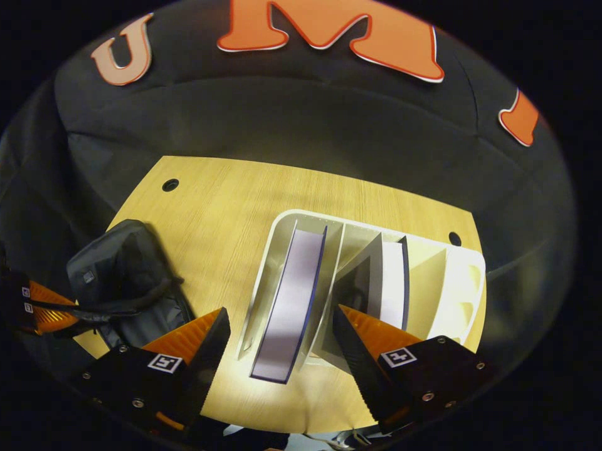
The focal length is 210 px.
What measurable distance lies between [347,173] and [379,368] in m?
0.529

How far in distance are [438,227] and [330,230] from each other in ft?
1.312

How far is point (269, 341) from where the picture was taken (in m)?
0.129

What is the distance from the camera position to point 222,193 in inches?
19.76

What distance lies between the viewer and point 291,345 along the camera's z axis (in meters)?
0.127

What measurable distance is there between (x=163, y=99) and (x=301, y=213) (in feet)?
1.626

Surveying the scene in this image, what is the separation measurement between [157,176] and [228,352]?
2.098ft

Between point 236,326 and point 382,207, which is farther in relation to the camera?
point 382,207

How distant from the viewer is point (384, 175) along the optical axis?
1.610 ft

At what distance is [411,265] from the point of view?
30.2cm

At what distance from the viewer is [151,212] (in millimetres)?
458

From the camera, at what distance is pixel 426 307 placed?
0.781 feet

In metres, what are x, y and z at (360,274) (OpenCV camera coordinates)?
(0.070, 0.063, 0.220)

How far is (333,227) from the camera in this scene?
0.261 meters

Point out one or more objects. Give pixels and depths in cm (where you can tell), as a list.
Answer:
- schoolbag [125,269]: 29.6 cm
- bookshelf [336,252]

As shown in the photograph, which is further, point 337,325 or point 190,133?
point 190,133

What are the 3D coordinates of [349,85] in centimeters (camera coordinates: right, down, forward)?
(9.9, -28.4, 27.2)

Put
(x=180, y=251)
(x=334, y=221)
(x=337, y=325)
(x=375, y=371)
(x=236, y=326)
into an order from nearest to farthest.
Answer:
(x=375, y=371), (x=337, y=325), (x=334, y=221), (x=236, y=326), (x=180, y=251)
